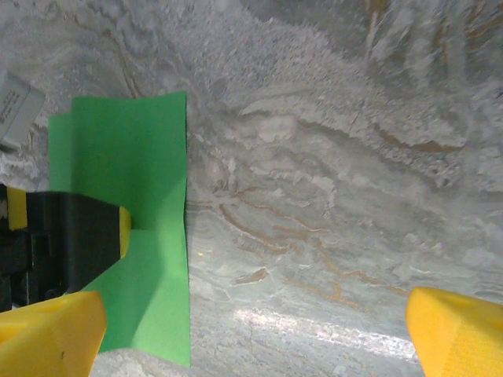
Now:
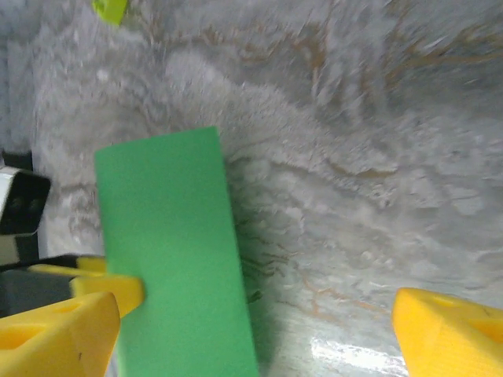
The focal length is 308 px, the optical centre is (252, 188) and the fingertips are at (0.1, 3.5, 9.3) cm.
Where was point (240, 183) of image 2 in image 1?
[253, 142]
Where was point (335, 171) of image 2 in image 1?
[385, 140]
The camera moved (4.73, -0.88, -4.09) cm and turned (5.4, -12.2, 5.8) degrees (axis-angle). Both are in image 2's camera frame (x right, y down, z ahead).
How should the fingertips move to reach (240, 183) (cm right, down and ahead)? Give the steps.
Same point in image 1: (253, 142)
Lens distortion: small
Without the rotation = (253, 142) rotated by (-5.4, 12.2, -5.8) degrees = (316, 167)
Parallax in x = 316 - 240 = 76 px
Pixels from centre = 316 - 252 = 64 px
Depth = (focal length × move right - pixels from centre × move ahead) / parallax = (308 × 4.73 - 64 × (-4.09)) / 76 = (1456.84 - (-261.76)) / 76 = 1718.6 / 76 = 22.6 cm
Right of the camera = (x - centre x) × depth / focal length = (240 - 252) × 22.6 / 308 = -0.9 cm
Down from the camera = (y - centre y) × depth / focal length = (183 - 188) × 22.6 / 308 = -0.4 cm
From the fingertips = (right, down, depth) - fingertips = (-0.9, -0.4, 22.6) - (0.1, 3.5, 9.3) = (-1.0, -3.9, 13.3) cm
Between the fingers? no
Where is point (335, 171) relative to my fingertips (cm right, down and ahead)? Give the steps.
Same point in image 1: (385, 140)
Lens distortion: small
Without the rotation = (385, 140) rotated by (-5.4, 12.2, -5.8) degrees = (465, 147)
Parallax in x = 465 - 335 = 130 px
Pixels from centre = 465 - 252 = 213 px
Depth = (focal length × move right - pixels from centre × move ahead) / parallax = (308 × 4.73 - 213 × (-4.09)) / 130 = (1456.84 - (-871.17)) / 130 = 2328.01 / 130 = 17.9 cm
Right of the camera = (x - centre x) × depth / focal length = (335 - 252) × 17.9 / 308 = 4.8 cm
Down from the camera = (y - centre y) × depth / focal length = (171 - 188) × 17.9 / 308 = -1.0 cm
From the fingertips = (right, down, depth) - fingertips = (4.8, -1.0, 17.9) - (0.1, 3.5, 9.3) = (4.7, -4.5, 8.6) cm
Between the fingers? no
